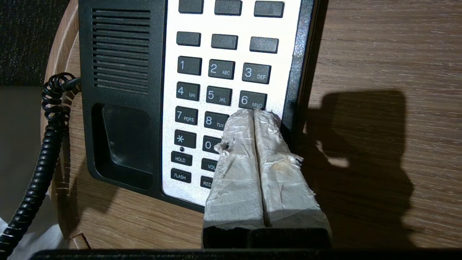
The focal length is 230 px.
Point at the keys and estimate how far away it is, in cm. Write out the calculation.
Pixel: (220, 76)
Edge pixels: (208, 67), (234, 70)
Span in the image = sqrt((234 - 208)^2 + (70 - 67)^2) = 26 px
True span ≈ 1.5 cm
Depth = focal length * true span / span in the image = 230 * 1.5 / 26 = 13.3 cm
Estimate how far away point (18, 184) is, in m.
0.477
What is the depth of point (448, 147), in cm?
13.2
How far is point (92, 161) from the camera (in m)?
0.175
